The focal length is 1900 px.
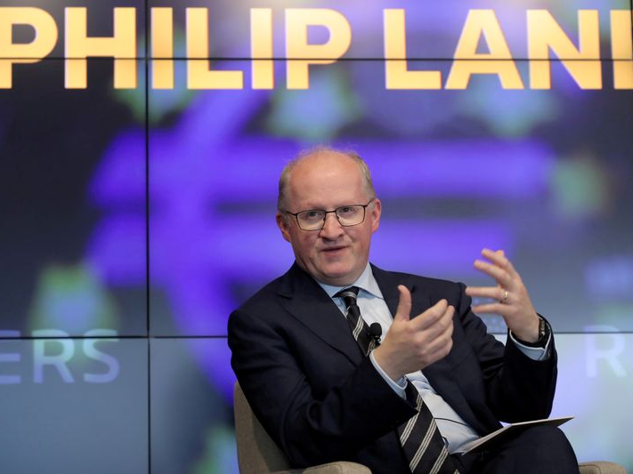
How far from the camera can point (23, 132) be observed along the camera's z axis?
768cm

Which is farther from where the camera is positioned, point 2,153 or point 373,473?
point 2,153

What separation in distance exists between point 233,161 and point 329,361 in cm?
227

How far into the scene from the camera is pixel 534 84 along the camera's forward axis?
7981 mm

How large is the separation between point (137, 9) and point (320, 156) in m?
2.02

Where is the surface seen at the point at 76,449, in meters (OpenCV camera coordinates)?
(-0.95, 0.84, 7.50)

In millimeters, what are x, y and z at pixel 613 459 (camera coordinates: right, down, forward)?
(1225, 917, 7804)

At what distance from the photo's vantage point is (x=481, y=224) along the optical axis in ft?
25.8

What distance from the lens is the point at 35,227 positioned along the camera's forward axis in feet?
24.9

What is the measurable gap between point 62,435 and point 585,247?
89.9 inches

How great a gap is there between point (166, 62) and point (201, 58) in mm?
147

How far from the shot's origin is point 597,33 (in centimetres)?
807

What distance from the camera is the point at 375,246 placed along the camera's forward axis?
7812mm

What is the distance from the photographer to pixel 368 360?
4.94 metres

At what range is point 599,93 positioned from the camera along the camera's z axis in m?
8.02

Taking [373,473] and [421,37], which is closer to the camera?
[373,473]

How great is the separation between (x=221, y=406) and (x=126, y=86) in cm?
136

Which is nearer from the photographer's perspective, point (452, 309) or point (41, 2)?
point (452, 309)

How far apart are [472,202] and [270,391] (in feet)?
8.75

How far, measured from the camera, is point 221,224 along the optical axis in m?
7.66

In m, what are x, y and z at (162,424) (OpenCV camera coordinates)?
(-0.61, 0.75, 7.55)
